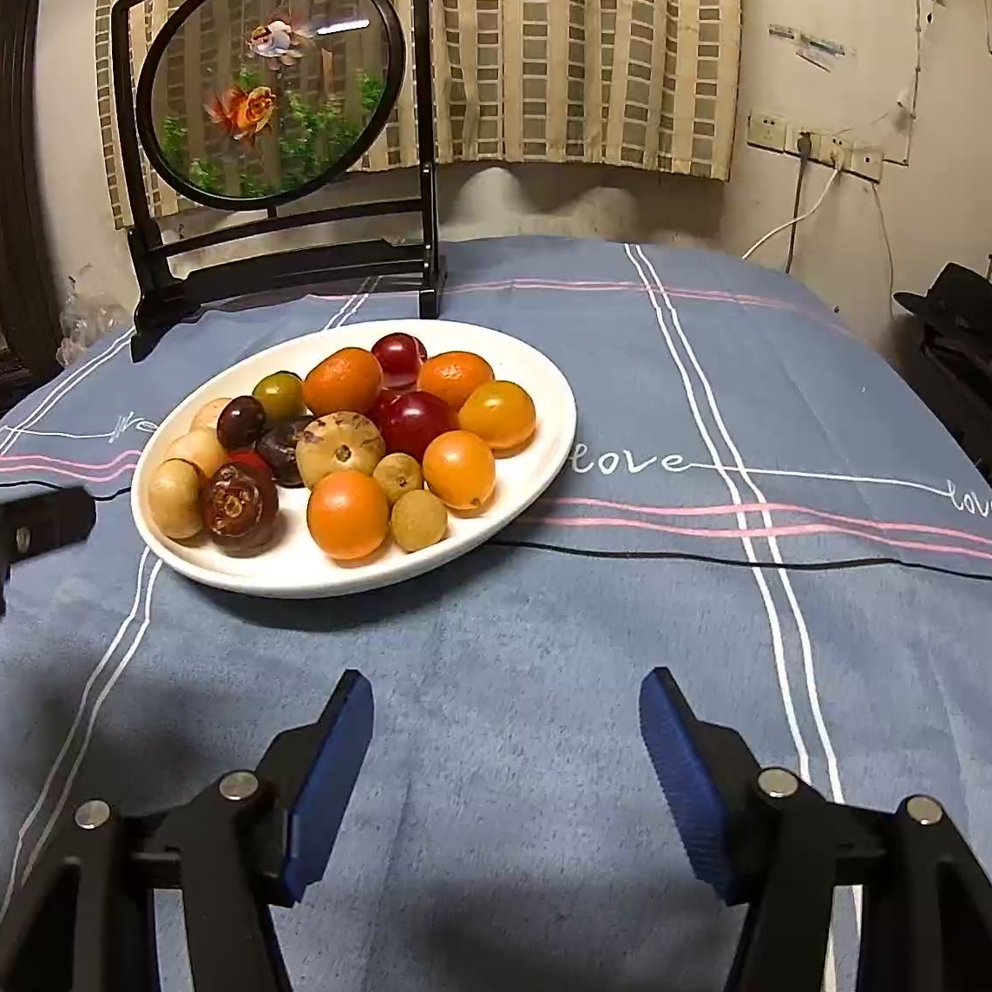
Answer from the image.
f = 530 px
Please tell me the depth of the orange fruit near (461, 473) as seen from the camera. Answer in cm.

24.1 centimetres

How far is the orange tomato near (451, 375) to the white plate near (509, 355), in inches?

2.5 inches

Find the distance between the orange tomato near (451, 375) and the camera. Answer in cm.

28.6 centimetres

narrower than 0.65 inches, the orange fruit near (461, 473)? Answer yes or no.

No

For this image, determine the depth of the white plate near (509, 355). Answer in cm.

33.2 centimetres

